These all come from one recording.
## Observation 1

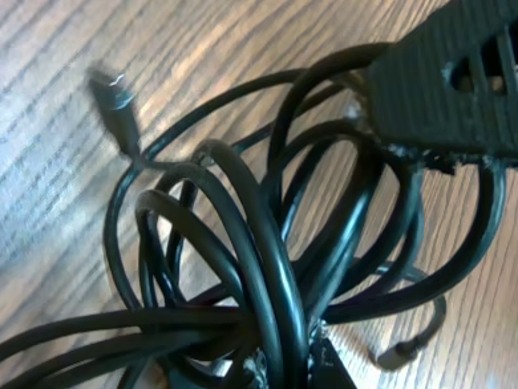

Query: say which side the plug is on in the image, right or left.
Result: left
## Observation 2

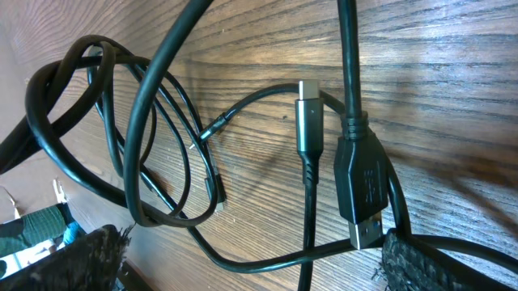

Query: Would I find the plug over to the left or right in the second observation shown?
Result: right
